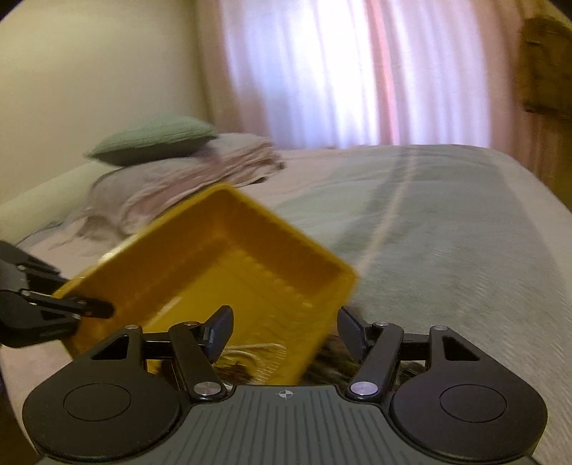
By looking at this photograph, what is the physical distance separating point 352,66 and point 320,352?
1.860 m

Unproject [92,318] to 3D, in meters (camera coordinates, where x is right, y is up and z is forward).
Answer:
(-0.195, -0.073, 0.214)

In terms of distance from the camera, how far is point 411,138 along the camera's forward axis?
59.51 inches

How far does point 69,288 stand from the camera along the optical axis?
18.9cm

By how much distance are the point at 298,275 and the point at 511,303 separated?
27.7cm

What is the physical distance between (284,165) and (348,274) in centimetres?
82.2

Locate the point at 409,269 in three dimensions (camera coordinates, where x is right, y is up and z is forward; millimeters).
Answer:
(177, -33, 349)

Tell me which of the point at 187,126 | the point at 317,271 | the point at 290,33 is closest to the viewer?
the point at 317,271

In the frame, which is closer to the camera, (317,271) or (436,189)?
(317,271)

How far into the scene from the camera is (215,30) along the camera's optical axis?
5.746 ft

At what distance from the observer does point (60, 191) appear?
109.8cm

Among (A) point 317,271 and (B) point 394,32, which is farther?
(B) point 394,32

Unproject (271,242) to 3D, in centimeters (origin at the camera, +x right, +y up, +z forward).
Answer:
(-1.5, 0.5, 32.7)

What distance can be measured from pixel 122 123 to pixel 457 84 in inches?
89.65

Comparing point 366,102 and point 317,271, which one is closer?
point 317,271

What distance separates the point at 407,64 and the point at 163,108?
183.4 centimetres

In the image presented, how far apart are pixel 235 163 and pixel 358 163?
445 millimetres

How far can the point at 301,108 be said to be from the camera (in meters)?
1.826

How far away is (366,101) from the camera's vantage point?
1557 mm

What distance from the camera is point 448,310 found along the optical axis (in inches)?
10.56

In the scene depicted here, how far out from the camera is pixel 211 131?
2.491ft

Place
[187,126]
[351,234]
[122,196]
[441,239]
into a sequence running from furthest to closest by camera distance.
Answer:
1. [187,126]
2. [122,196]
3. [351,234]
4. [441,239]

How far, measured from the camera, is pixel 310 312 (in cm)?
31.0
